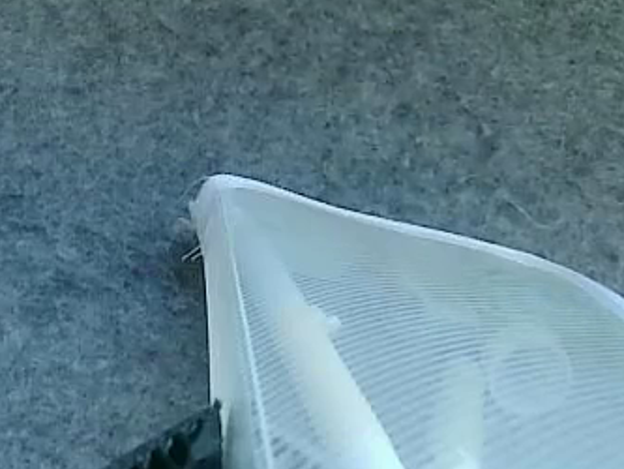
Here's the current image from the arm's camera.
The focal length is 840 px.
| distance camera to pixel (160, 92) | 0.30 meters. |
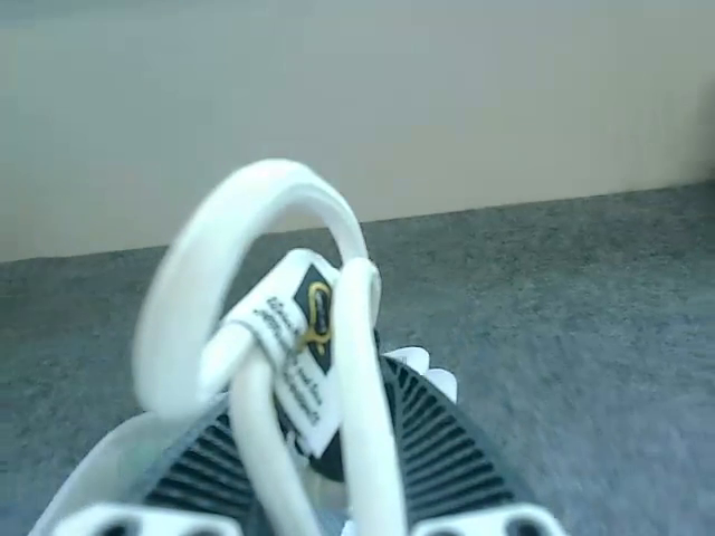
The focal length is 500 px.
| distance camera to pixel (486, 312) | 0.38 meters. |
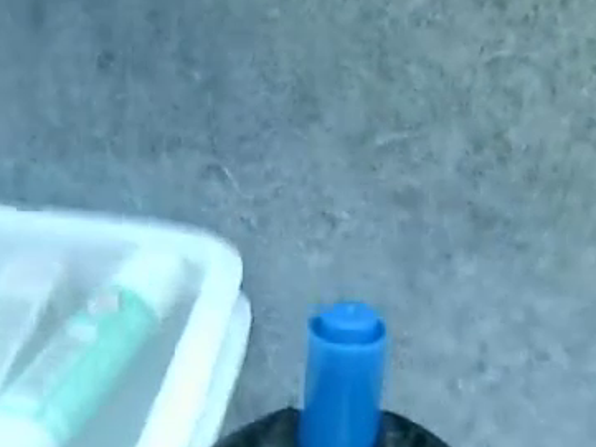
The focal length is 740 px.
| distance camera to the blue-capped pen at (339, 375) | 0.11 meters. |
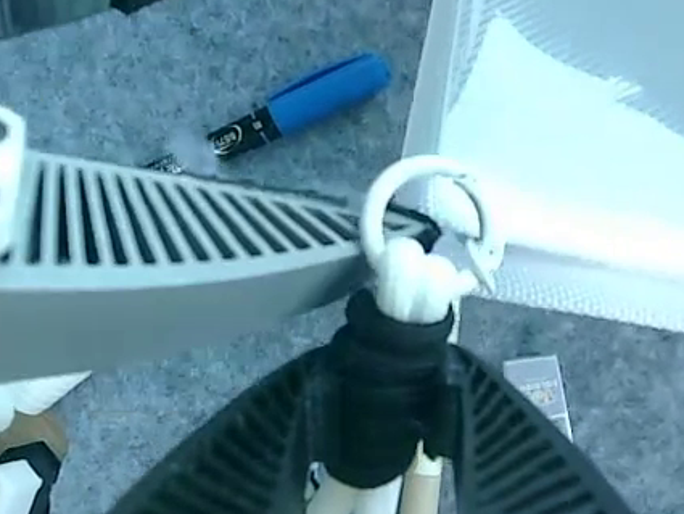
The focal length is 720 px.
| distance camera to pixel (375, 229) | 0.12 meters. |
